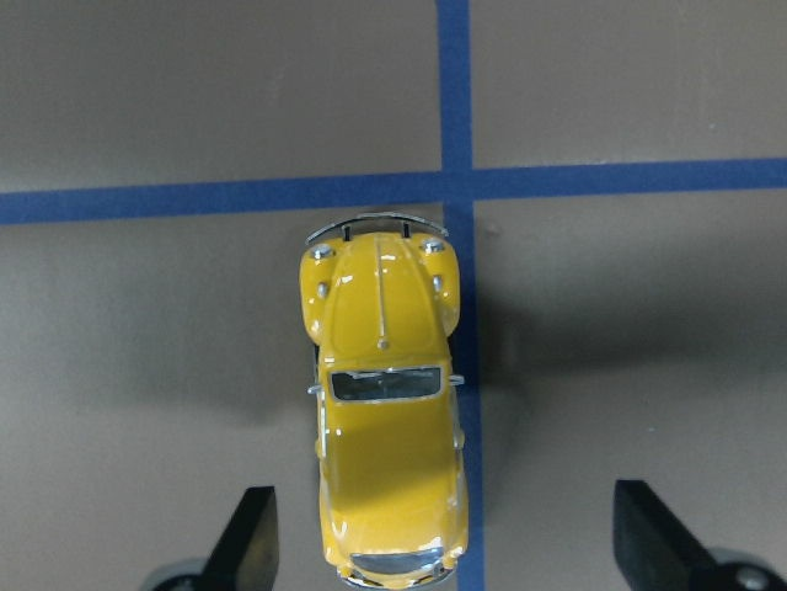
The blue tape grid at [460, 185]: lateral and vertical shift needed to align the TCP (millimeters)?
The end effector points straight at the blue tape grid at [460, 185] after shifting 8 mm to the right and 91 mm up.

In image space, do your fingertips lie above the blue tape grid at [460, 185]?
No.

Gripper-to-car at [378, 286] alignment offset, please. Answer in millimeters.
The end effector points straight at the car after shifting 18 mm to the left and 60 mm up.

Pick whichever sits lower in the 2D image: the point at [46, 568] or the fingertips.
The point at [46, 568] is lower in the 2D image.

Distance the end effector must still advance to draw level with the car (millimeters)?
The forward distance from the fingertips along the approach axis to the car is 11 mm.

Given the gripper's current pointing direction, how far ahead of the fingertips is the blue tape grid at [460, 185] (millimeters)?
The remaining forward travel before the fingers are even with the blue tape grid at [460, 185] is 38 mm.

